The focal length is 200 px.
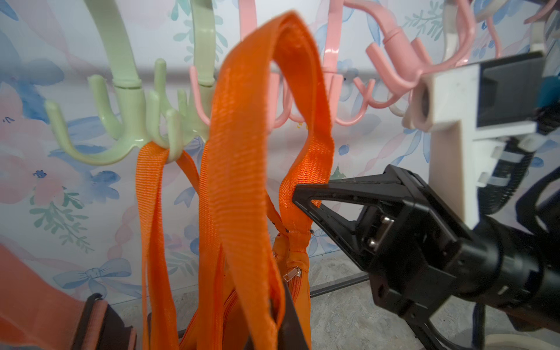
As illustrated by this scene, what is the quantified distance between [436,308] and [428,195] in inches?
2.63

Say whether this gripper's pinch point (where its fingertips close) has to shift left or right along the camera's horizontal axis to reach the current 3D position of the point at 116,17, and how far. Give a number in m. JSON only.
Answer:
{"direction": "left", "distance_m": 0.081}

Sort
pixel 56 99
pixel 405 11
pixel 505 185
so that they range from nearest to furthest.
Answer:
pixel 505 185 → pixel 56 99 → pixel 405 11

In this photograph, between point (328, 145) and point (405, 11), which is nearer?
point (328, 145)

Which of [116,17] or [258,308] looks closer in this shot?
[258,308]

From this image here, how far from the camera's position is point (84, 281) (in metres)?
0.438

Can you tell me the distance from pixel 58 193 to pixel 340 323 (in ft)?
2.050

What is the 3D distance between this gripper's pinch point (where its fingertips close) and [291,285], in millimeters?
85

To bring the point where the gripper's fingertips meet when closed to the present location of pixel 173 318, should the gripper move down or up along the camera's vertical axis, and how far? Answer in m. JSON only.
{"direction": "down", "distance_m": 0.041}

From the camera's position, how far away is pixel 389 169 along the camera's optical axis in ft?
0.569

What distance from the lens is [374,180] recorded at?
0.156 metres

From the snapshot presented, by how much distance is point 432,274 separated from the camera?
11.1cm

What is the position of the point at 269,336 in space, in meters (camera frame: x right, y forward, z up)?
(-0.002, 0.061, -0.046)

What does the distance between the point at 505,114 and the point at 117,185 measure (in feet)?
1.605

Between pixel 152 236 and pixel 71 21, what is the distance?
0.322 meters

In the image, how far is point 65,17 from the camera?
0.821 ft

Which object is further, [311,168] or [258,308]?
[311,168]

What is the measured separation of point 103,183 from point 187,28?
29.1 centimetres

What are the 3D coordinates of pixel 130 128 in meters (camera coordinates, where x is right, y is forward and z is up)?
(-0.093, 0.126, 0.030)

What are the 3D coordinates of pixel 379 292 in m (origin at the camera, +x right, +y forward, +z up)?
(0.072, 0.136, -0.074)

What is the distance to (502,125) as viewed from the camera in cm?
9.8

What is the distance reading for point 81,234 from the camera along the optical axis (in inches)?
15.25

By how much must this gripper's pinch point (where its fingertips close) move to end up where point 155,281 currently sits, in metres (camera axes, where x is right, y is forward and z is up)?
(-0.077, 0.029, -0.011)

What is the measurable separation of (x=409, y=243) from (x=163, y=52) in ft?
1.239

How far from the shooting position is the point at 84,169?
33.6 centimetres

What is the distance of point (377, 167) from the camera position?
1.785ft

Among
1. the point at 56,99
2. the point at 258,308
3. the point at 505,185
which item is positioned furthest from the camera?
the point at 56,99
